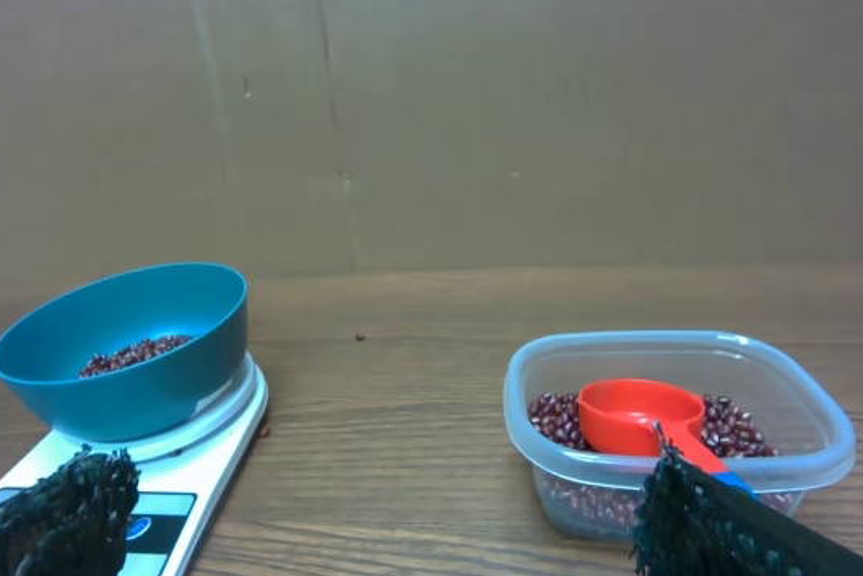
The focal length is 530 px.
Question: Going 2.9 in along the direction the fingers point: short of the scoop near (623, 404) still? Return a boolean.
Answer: true

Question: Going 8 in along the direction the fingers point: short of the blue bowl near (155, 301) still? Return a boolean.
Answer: true

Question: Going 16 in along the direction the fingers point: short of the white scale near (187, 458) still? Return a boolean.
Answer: false

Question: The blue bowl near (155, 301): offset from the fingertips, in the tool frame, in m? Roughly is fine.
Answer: It's 0.20 m left, 0.12 m down and 0.33 m forward in the gripper's frame.

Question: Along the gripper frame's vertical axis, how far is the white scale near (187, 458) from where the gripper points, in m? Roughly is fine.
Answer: Go 0.17 m down.

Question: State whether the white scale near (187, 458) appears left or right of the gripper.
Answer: Pretty sure it's left.

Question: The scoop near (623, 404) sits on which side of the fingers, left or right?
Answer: From what I can see, right.

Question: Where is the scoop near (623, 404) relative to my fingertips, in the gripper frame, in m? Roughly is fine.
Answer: Measured from the fingertips in gripper coordinates, the scoop near (623, 404) lies 0.13 m right, 0.12 m down and 0.18 m forward.

